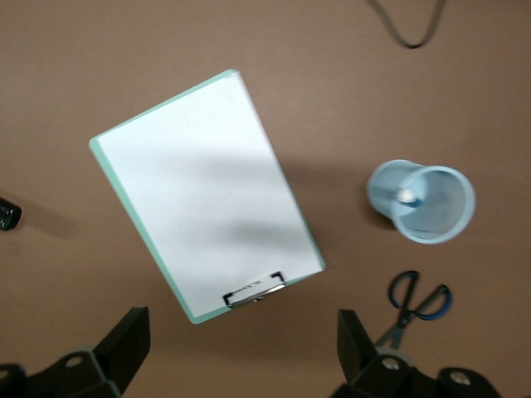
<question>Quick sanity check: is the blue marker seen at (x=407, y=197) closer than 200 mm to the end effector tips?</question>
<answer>No.</answer>
